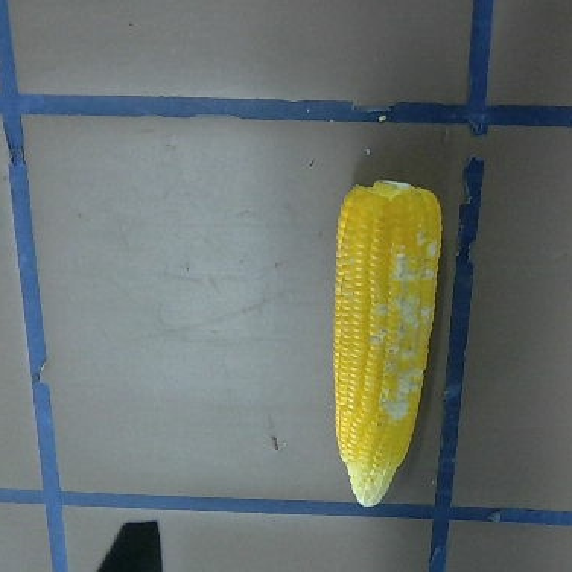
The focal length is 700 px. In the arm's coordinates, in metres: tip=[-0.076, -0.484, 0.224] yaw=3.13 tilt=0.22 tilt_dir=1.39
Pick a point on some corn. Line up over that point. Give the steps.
Corn: at (388, 250)
Spot straight below the gripper: (355, 274)
Gap right in the picture ≈ 0.016 m
Gap up in the picture ≈ 0.014 m
Picture right, in the arm's axes = (cos(yaw), sin(yaw)) = (cos(3.13), sin(3.13)) = (-1.000, 0.012)
Picture up, in the arm's axes = (-sin(yaw), cos(yaw)) = (-0.012, -1.000)
Move = gap right · picture right + gap up · picture up = 0.016 · (-1.000, 0.012) + 0.014 · (-0.012, -1.000) = (-0.016, -0.014) m
Goal = tip + move = (-0.076, -0.484) + (-0.016, -0.014) = (-0.092, -0.498) m
Distance to move = √((-0.016)² + (-0.014)²) = 0.021 m
Already lined up (within 0.02 m)? 0.021 ≥ 0.02, so no
